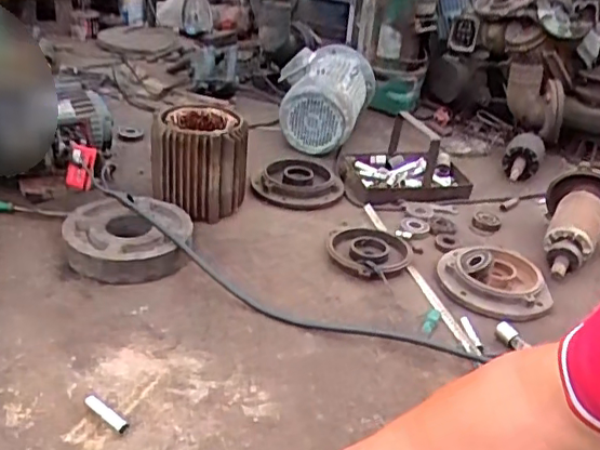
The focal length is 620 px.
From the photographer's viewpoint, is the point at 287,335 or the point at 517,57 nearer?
the point at 287,335

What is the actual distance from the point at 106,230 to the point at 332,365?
1.707ft

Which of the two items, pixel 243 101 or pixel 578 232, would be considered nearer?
pixel 578 232

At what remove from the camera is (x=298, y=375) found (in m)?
1.011

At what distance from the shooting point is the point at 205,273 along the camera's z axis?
1.189 m

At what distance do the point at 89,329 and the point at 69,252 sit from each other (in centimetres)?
18.3

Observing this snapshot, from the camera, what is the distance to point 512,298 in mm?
1166

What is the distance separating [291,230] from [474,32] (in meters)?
0.864

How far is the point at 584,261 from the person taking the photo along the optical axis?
127.4cm

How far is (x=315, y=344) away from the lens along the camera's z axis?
1070 millimetres

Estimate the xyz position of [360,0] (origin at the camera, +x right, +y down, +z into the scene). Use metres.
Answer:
(0.157, -0.581, 1.606)

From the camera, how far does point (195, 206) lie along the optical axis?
133.5 centimetres

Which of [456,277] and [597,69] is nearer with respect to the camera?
[456,277]

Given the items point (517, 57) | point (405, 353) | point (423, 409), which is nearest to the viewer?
point (423, 409)

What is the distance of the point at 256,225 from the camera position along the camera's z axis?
1331mm

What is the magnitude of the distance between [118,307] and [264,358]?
289 millimetres

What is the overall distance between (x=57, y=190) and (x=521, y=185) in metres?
1.097

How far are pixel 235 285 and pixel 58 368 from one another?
1.131 ft

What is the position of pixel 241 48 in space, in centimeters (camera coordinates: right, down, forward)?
(-17.4, -52.9, 187.0)

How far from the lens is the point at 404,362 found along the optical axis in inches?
40.98

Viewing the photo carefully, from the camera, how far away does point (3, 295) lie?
114.8 centimetres

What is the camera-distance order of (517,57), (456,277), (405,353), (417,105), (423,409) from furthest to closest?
(417,105) → (517,57) → (456,277) → (405,353) → (423,409)

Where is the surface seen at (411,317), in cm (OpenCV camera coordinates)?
(20.6, 17.1, 114.5)
